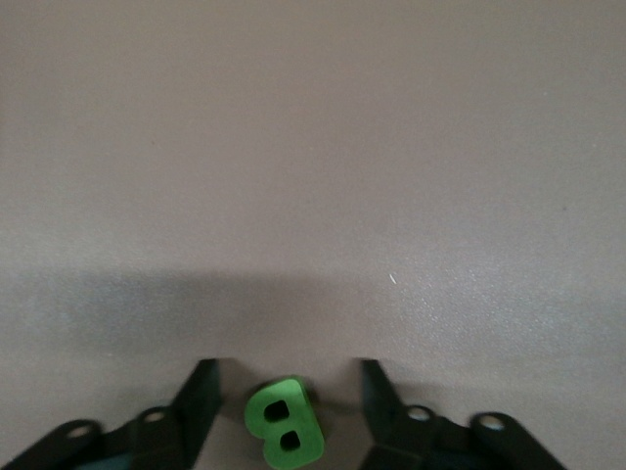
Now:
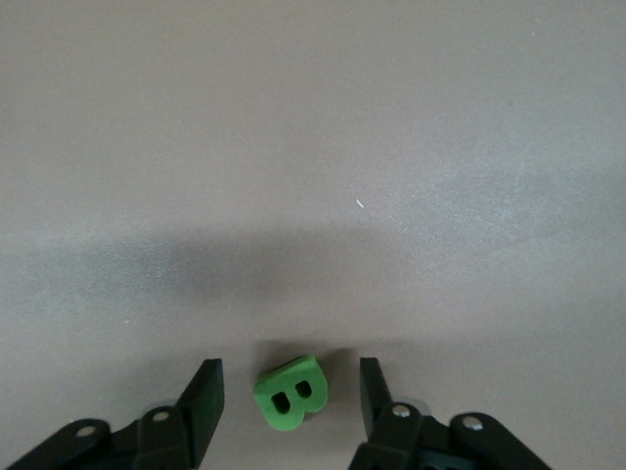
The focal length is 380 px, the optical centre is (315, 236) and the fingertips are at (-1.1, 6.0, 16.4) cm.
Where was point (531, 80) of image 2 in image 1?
[588, 190]
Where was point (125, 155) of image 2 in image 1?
[158, 176]
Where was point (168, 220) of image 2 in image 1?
[185, 253]
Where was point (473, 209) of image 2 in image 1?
[513, 309]
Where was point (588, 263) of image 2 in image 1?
out of view
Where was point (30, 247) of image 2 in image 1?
[30, 250]
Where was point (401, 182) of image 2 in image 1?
[440, 265]
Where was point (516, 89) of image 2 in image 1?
[572, 195]
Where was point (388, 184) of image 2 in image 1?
[426, 264]
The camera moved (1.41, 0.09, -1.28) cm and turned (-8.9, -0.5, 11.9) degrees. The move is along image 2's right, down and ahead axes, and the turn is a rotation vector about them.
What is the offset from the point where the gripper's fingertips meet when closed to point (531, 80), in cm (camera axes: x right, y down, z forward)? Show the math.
Match in image 1: (588, 190)
Lens distortion: small
With the camera's turn undone = (588, 190) rotated by (8.9, 0.5, -11.9) degrees = (583, 69)
Parallax in x = 583 - 531 = 52 px
Pixels from centre = 583 - 315 = 268 px
Depth = (focal length * move right - pixels from centre * move ahead) / parallax = (380 * 1.41 - 268 * (-1.28)) / 52 = (535.8 - (-343.04)) / 52 = 878.84 / 52 = 16.9 cm
Right of the camera = (x - centre x) * depth / focal length = (531 - 315) * 16.9 / 380 = 9.6 cm
Down from the camera = (y - centre y) * depth / focal length = (80 - 236) * 16.9 / 380 = -6.9 cm
From the fingertips = (right, down, depth) - fingertips = (9.6, -6.9, 16.9) - (-1.1, 6.0, 16.4) = (10.7, -12.9, 0.5) cm
Between the fingers? no
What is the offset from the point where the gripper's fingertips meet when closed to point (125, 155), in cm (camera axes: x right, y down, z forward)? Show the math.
Match in image 1: (158, 176)
Lens distortion: small
With the camera's turn undone = (158, 176) rotated by (8.9, 0.5, -11.9) degrees = (142, 149)
Parallax in x = 142 - 125 = 17 px
Pixels from centre = 142 - 315 = -173 px
Depth = (focal length * move right - pixels from centre * move ahead) / parallax = (380 * 1.41 - (-173) * (-1.28)) / 17 = (535.8 - 221.44) / 17 = 314.36 / 17 = 18.5 cm
Right of the camera = (x - centre x) * depth / focal length = (125 - 315) * 18.5 / 380 = -9.2 cm
Down from the camera = (y - centre y) * depth / focal length = (155 - 236) * 18.5 / 380 = -3.9 cm
From the fingertips = (right, down, depth) - fingertips = (-9.2, -3.9, 18.5) - (-1.1, 6.0, 16.4) = (-8.1, -9.9, 2.1) cm
Between the fingers? no
